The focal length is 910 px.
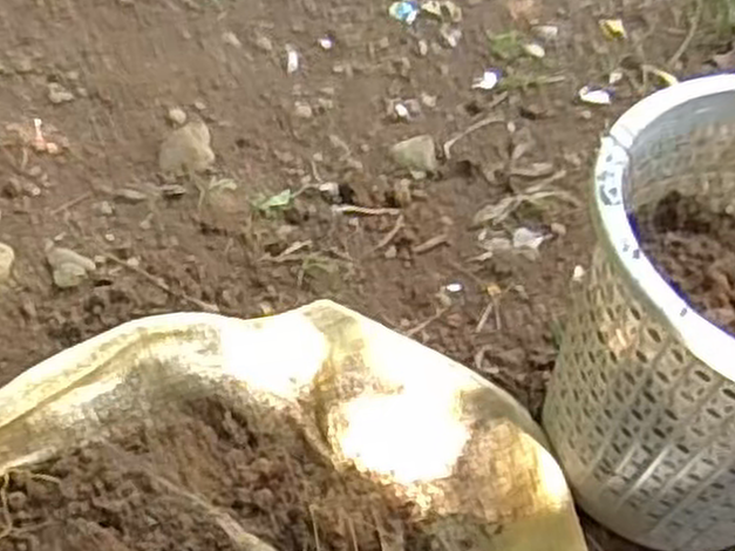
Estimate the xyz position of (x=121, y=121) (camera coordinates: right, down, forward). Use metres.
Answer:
(-0.288, -0.176, 1.066)

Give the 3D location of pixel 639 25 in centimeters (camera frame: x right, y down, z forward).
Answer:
(35.0, -32.0, 129.0)

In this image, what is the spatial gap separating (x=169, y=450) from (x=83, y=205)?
1.113 feet

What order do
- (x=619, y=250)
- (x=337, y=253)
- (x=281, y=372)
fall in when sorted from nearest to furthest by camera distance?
1. (x=619, y=250)
2. (x=281, y=372)
3. (x=337, y=253)

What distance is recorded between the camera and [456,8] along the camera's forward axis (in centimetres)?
127.1

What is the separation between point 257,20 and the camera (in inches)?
48.11

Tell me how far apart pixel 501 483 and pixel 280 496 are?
0.191m

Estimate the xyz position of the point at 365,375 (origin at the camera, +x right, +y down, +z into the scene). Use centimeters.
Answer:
(-0.4, 9.1, 81.4)

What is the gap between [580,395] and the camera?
0.711 metres

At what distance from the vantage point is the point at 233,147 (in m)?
1.051

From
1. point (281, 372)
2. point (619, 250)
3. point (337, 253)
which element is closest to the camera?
point (619, 250)

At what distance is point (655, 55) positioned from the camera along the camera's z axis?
124.4 centimetres

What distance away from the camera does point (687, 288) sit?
65.5cm

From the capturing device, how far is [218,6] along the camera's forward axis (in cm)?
123.0

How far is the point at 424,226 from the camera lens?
99.2 centimetres

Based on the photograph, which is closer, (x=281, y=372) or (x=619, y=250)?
(x=619, y=250)

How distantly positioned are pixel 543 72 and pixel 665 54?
0.172 metres

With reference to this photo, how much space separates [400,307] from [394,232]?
0.102 m

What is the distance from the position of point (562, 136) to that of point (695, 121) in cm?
38.4

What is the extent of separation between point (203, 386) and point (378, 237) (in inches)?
10.63

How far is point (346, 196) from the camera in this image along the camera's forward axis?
3.315 feet

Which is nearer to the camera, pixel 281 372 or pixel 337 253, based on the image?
pixel 281 372
